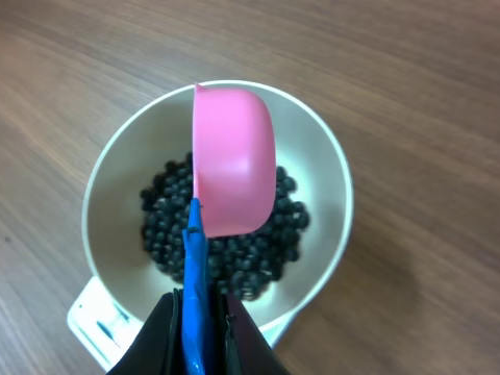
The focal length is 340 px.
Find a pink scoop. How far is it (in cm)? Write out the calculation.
Location: (233, 135)
Edge pixels: (193, 160), (275, 160)
Span in the image = 275 − 193 = 82 px
True span ≈ 3.5 cm
Distance from the camera = focal length × true span / span in the image = 340 × 3.5 / 82 = 14.5 cm
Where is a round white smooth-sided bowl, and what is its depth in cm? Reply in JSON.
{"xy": [150, 141], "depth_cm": 26.1}
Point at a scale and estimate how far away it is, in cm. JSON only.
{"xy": [106, 329], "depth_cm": 28.1}
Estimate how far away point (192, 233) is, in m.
0.097
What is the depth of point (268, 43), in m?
0.365
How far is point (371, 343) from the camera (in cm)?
24.0
